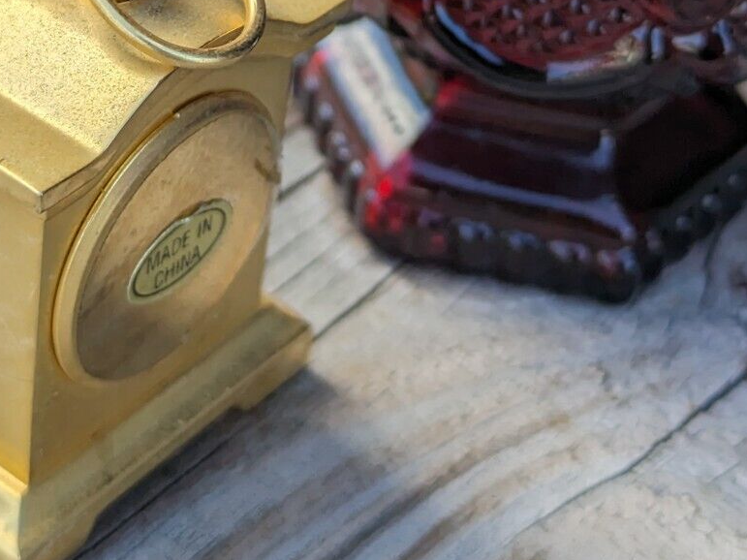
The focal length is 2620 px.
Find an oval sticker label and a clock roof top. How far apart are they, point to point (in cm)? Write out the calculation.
Oval sticker label: at (178, 250), depth ≈ 23.9 cm
Clock roof top: at (65, 56), depth ≈ 22.4 cm
Offset across the image ≈ 2.0 cm
Depth offset = 23.9 - 22.4 = 1.5 cm
Straight-line distance = √(offset across the image² + depth offset²) = √(2.0² + 1.5²) = 2.5 cm
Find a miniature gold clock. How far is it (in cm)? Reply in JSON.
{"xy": [82, 226], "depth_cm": 22.4}
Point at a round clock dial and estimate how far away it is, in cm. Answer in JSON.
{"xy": [165, 239], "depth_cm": 23.5}
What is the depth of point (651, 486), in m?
0.253
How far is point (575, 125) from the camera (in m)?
0.271
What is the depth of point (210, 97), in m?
0.231
